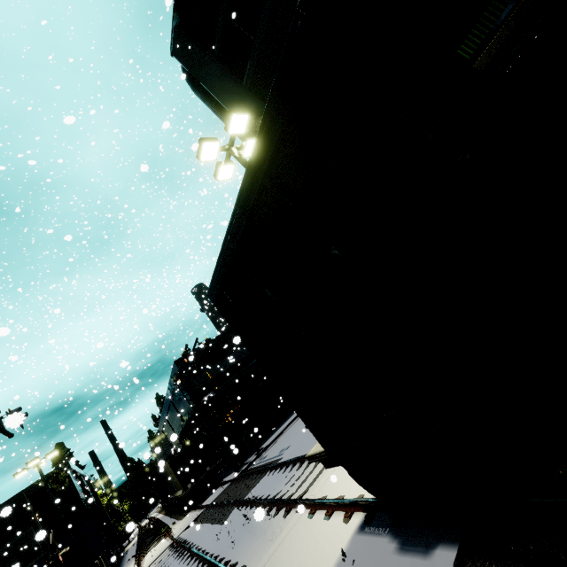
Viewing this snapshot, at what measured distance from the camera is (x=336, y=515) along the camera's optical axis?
234 inches

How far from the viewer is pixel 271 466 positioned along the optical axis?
14.4 meters

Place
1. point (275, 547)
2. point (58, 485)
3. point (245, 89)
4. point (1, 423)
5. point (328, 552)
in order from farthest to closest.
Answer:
1. point (58, 485)
2. point (1, 423)
3. point (245, 89)
4. point (275, 547)
5. point (328, 552)

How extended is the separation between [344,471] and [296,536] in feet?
6.11

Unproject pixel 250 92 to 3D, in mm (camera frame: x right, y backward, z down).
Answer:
(-1093, -9328, -6282)

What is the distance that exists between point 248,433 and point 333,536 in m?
19.6

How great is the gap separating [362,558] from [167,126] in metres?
7.25

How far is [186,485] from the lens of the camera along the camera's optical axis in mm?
21922

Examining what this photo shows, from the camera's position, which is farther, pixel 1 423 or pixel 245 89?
pixel 1 423

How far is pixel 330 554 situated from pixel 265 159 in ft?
21.3

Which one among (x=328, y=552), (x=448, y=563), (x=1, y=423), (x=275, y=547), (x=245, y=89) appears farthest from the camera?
(x=1, y=423)

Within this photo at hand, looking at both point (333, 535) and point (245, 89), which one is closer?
point (333, 535)

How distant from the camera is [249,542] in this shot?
8.62m

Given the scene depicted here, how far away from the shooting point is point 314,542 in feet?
18.6

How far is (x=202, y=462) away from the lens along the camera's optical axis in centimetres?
2317

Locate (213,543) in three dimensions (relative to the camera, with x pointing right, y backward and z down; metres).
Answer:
(-2.71, -11.06, 10.15)

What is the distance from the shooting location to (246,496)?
13.9m

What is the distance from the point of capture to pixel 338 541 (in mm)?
5113

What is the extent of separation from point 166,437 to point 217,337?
29.5 metres

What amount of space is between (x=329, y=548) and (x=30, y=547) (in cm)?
3479

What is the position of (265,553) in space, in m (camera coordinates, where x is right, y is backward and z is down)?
(-0.46, -7.16, 6.81)

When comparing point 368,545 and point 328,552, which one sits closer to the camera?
point 368,545

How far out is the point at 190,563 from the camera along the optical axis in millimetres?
11227
